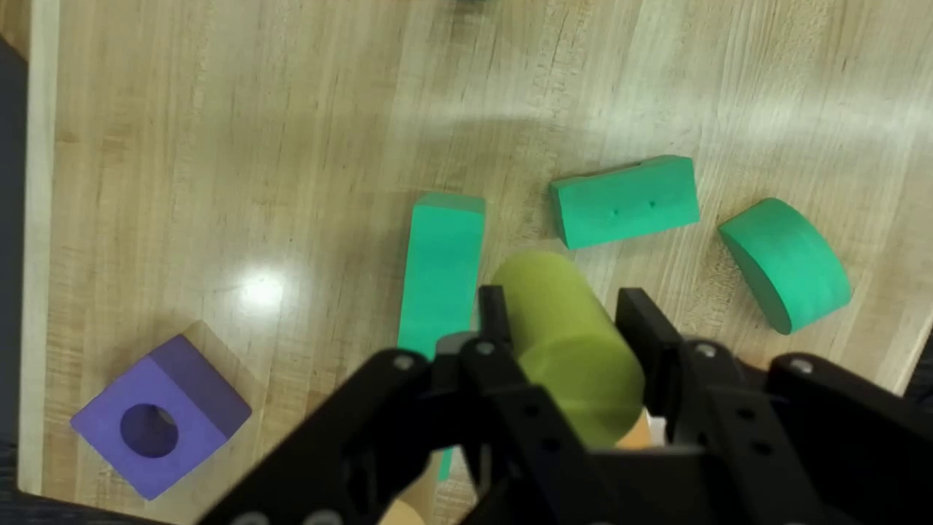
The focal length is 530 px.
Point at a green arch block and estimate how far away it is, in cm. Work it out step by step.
Location: (442, 269)
Endpoints: (405, 271), (476, 280)
Span in pixels = sqrt((476 - 405)^2 + (280 - 271)^2) = 72 px
Physical span ≈ 3.7 cm
Depth = focal length * physical span / span in pixels = 530 * 3.7 / 72 = 27.2 cm
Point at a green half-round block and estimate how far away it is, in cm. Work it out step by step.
Location: (791, 267)
Endpoints: (754, 205), (819, 319)
Span in pixels = sqrt((819 - 754)^2 + (319 - 205)^2) = 131 px
Physical span ≈ 7.5 cm
Depth = focal length * physical span / span in pixels = 530 * 7.5 / 131 = 30.3 cm
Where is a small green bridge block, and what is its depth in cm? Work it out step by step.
Location: (626, 200)
Endpoints: (555, 218), (695, 186)
Span in pixels = sqrt((695 - 555)^2 + (218 - 186)^2) = 144 px
Physical span ≈ 7.8 cm
Depth = focal length * physical span / span in pixels = 530 * 7.8 / 144 = 28.7 cm
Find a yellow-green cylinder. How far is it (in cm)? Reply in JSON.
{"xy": [576, 356], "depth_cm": 14.3}
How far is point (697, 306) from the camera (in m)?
0.35
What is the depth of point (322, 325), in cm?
36.6
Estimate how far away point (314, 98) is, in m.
0.33
